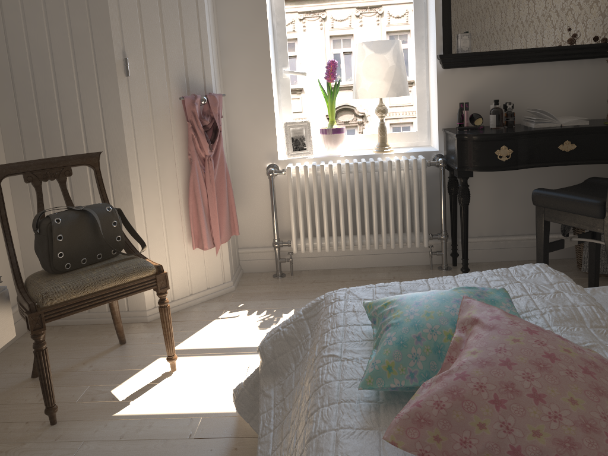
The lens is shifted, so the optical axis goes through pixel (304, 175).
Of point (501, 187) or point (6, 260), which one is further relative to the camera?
point (501, 187)

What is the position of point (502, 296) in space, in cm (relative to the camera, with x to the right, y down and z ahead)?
(45, 28, 119)

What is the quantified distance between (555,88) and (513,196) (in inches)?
25.9

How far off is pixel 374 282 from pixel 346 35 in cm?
150

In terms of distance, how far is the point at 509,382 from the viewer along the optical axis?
816 mm

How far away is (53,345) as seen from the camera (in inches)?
97.1

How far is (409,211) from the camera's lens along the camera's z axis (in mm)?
2986

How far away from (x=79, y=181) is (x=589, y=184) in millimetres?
2450

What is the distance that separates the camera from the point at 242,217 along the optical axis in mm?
3218

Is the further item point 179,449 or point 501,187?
point 501,187

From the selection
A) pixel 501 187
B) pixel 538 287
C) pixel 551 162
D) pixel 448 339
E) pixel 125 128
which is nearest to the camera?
pixel 448 339

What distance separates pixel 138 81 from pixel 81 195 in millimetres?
627

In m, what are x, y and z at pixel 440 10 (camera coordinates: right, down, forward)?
(0.77, -0.92, 2.95)

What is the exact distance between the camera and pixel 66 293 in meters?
1.87

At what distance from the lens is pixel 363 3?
126 inches

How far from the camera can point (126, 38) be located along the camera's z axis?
248cm

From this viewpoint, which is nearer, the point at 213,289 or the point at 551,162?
the point at 551,162

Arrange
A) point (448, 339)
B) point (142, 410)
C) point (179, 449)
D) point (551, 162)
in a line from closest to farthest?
point (448, 339)
point (179, 449)
point (142, 410)
point (551, 162)

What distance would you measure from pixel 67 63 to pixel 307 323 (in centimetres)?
173

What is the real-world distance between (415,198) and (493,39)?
0.99 m

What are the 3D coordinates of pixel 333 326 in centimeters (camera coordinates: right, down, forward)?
(8, 39, 136)

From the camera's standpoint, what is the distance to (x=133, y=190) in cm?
256

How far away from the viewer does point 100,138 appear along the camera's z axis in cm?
252
